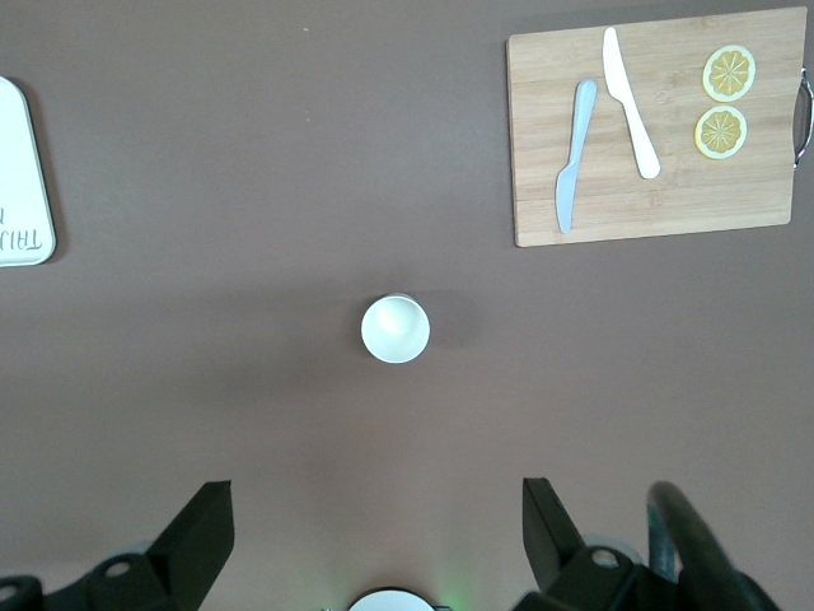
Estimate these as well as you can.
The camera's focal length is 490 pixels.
[request] How far forward until the jaws are level with the white cup at (394, 323)? I need it in cm. Roughly is fine. Leave out the unit.
[reply] 42
